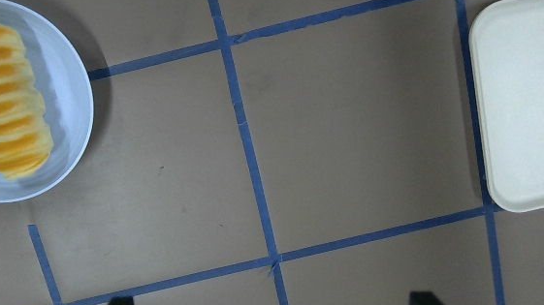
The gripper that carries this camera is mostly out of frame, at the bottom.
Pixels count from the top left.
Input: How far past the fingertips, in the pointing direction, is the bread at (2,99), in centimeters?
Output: 27.0 centimeters
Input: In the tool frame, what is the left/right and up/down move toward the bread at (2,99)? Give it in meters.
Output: 0.231 meters left, then 0.069 meters up
